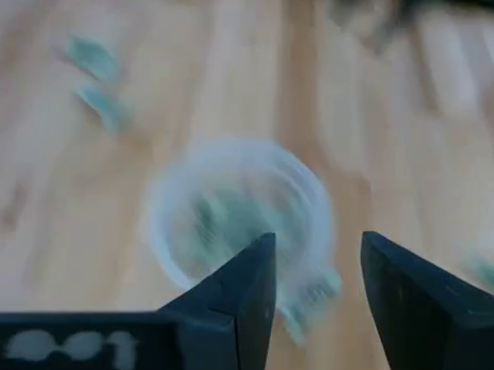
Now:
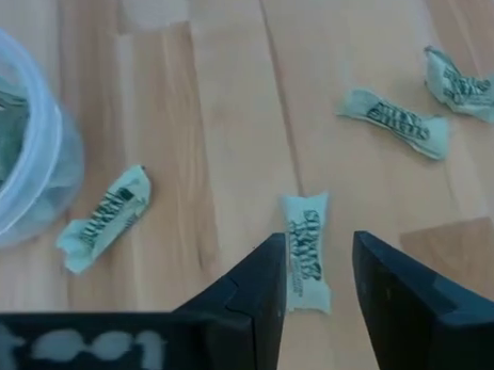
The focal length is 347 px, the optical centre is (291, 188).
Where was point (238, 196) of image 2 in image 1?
hidden
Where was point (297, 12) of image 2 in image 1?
[437, 190]
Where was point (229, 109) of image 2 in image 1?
hidden
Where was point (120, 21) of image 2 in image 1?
[320, 158]
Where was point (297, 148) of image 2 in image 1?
hidden
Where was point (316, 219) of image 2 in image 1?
hidden
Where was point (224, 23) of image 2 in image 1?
[390, 183]
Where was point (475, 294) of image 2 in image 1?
on the gripper
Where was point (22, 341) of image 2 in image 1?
on the gripper
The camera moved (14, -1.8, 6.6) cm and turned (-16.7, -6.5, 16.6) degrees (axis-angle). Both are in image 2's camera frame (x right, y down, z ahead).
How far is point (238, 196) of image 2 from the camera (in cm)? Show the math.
Same point in image 1: hidden, so can't triangulate
Depth ≈ 17.8 cm
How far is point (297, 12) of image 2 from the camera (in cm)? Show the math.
Same point in image 1: (437, 190)
Lens distortion: small
Without the rotation = (437, 190) rotated by (16.7, 6.5, -16.6) degrees = (475, 30)
Parallax in x = 475 - 297 = 178 px
Pixels from centre = 475 - 291 = 184 px
Depth = (focal length * move right - pixels from centre * move ahead) / parallax = (347 * 14 - 184 * 6.6) / 178 = (4858 - 1214.4) / 178 = 3643.6 / 178 = 20.5 cm
